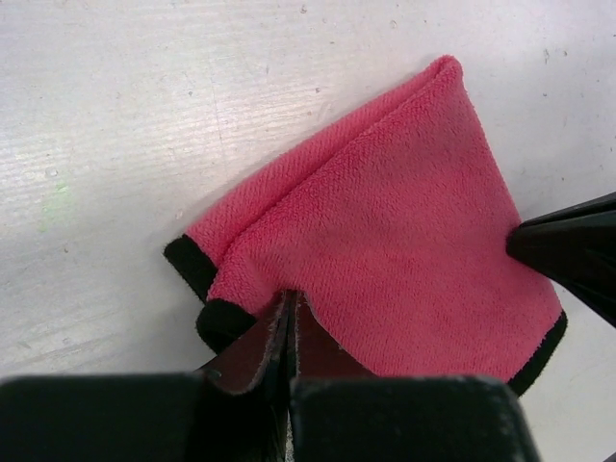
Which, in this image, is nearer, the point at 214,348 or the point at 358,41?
the point at 214,348

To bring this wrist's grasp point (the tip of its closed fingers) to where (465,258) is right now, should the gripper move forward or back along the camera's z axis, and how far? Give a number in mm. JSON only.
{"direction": "forward", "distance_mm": 28}

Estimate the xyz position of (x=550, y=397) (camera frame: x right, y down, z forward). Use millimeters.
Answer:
(144, 100, 226)

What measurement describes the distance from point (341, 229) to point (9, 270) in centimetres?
11.4

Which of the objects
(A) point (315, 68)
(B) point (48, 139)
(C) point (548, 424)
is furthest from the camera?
(C) point (548, 424)

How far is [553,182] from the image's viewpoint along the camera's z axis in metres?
0.210

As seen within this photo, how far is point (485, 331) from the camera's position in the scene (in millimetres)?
182

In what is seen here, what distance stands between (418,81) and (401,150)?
0.034 m

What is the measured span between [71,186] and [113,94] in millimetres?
34

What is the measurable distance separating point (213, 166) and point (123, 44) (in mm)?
49

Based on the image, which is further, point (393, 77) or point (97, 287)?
point (393, 77)

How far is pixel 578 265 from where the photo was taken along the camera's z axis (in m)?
0.152

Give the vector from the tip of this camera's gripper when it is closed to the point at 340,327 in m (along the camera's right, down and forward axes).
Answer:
(0.019, 0.014, 0.006)

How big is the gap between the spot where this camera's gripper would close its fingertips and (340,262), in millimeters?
23

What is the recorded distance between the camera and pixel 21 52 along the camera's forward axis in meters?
0.115

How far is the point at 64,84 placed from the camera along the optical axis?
120 millimetres

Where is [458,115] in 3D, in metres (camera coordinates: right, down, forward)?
(0.064, -0.052, 0.164)

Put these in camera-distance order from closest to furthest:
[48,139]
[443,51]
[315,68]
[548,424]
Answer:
[48,139] → [315,68] → [443,51] → [548,424]

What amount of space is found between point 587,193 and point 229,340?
22.2cm

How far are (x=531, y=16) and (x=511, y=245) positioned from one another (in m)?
0.121

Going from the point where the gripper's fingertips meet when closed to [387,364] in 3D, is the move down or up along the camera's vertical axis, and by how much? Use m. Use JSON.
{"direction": "down", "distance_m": 0.033}

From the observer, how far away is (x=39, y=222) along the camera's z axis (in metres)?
0.121

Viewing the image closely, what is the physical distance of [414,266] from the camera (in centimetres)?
16.7

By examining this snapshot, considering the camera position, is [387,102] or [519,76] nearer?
[387,102]

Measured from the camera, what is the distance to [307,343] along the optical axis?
91 millimetres

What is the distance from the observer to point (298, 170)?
0.145 meters

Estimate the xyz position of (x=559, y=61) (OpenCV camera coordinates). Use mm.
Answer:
(135, -95, 203)
